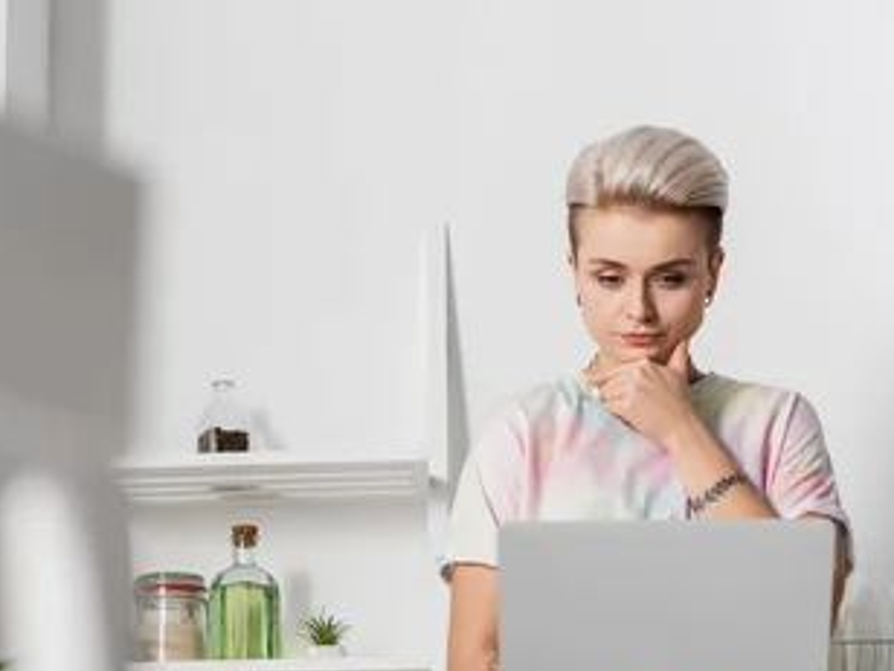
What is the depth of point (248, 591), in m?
2.527
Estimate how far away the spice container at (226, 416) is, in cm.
260.9
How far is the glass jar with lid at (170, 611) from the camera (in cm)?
250.6
